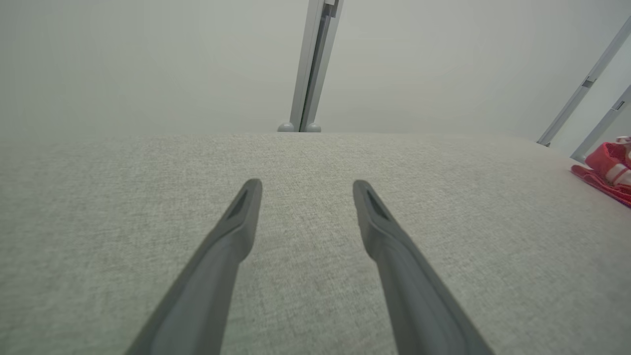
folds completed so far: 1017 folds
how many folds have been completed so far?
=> 1017 folds have been completed so far.
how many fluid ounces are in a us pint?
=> there are 16 us fluid ounces in a us pint.
How far from the camera would you say pixel [489, 22] is, in inches?
=> About 23.9 inches from the camera.
How far away from the viewer does pixel [581, 181] sit, in inches?
=> 10.7 inches or so.
When you look at this photo, can you tell me which of the two, pixel [333, 148] or the metal post at pixel [310, 64], is positioned farther away from the camera that took it?
=> The metal post at pixel [310, 64] sits farther back.
Which is closer to where the photo was taken from, pixel [216, 265] or pixel [58, 321]?
=> I'd say pixel [216, 265].
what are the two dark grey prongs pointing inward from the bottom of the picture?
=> the gripper's fingers
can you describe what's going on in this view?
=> a gripper is held over a mostly empty, pale grey speckled surface. there are plain pale panels and metal posts behind it, and a bit of red and white fabric sits at the right edge. nothing is being held right now.
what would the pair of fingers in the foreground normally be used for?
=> grasping and picking things up
